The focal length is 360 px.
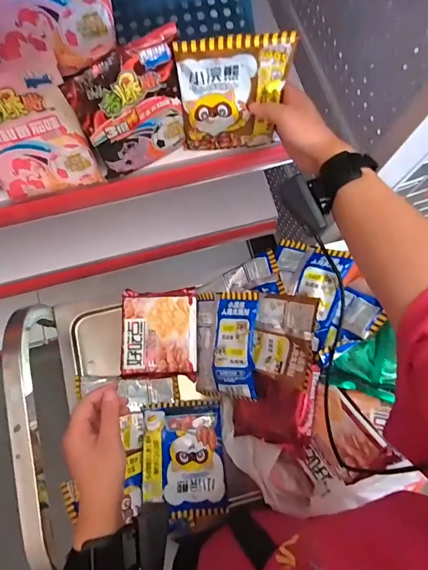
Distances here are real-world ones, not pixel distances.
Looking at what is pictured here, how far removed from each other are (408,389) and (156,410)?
38.0 cm

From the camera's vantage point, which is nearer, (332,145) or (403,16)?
(332,145)

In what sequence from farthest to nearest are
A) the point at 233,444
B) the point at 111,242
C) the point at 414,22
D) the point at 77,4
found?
the point at 111,242 > the point at 233,444 > the point at 414,22 > the point at 77,4

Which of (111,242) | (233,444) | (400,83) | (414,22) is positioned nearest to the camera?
(414,22)

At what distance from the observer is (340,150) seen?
0.389m

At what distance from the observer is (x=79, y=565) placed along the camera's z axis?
0.318 m

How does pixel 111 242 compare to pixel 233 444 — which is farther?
pixel 111 242

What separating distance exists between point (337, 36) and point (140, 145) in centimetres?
38.4

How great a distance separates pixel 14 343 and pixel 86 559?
278mm

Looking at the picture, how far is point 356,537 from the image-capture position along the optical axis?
27.3 centimetres

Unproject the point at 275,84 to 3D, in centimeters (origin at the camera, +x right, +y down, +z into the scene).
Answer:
(7.2, -23.2, 42.0)

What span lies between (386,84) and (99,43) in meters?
0.389

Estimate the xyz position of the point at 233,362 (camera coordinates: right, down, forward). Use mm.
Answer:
(28, 112, 526)

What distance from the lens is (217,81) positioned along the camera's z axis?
41.1 centimetres

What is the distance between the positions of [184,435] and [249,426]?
0.100m

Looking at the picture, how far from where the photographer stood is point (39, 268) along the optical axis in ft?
3.029

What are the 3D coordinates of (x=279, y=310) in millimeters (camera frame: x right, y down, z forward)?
(94, 36, 520)

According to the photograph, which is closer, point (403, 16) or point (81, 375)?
point (403, 16)

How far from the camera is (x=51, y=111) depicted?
40.4 centimetres

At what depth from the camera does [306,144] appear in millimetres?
407

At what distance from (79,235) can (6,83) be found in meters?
0.640

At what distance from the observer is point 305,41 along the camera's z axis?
25.83 inches

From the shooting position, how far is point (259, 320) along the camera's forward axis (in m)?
0.539
